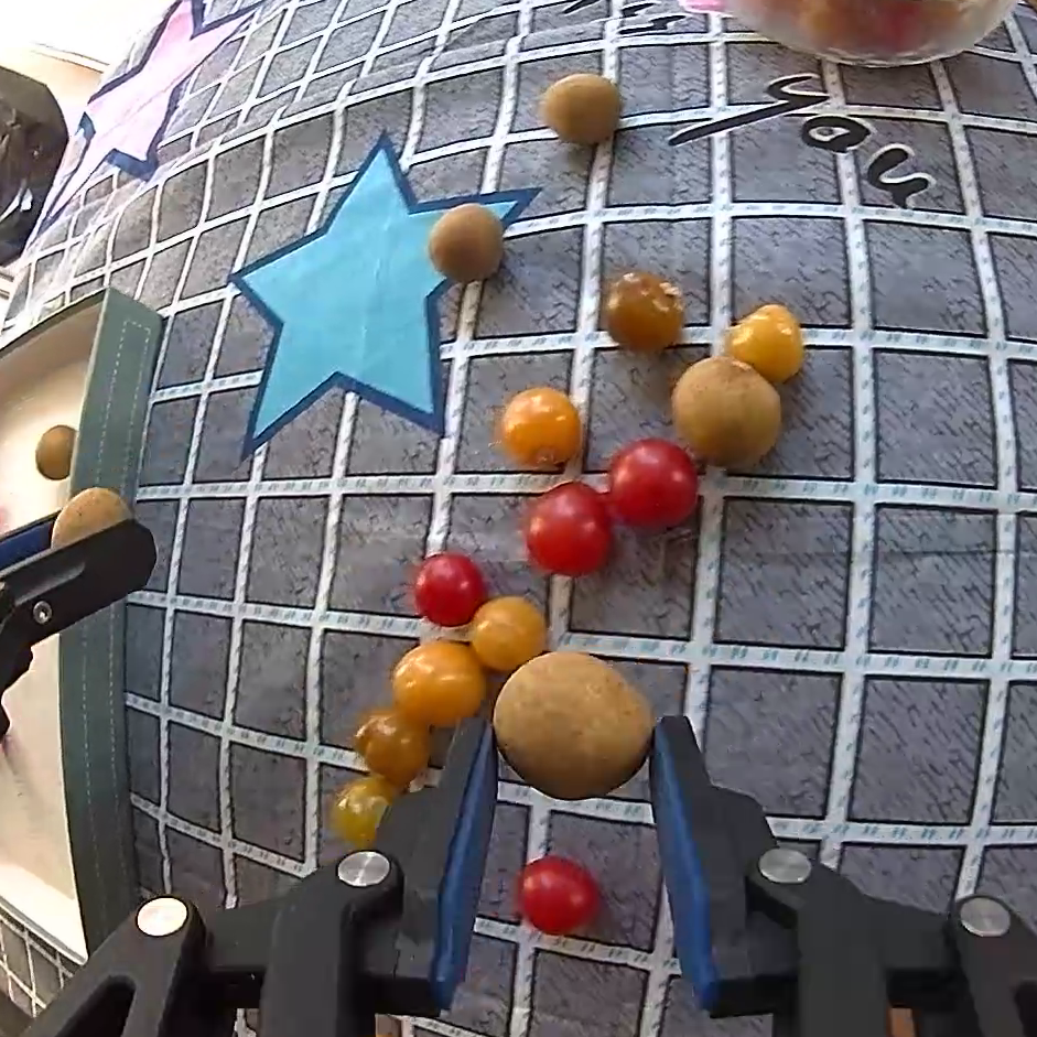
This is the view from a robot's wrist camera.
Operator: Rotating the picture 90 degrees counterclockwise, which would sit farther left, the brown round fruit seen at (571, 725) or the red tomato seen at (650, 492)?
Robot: The red tomato.
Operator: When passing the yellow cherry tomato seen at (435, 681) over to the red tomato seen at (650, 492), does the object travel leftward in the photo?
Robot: No.
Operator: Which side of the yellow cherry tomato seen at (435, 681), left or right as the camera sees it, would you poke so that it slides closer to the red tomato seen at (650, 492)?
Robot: Left.
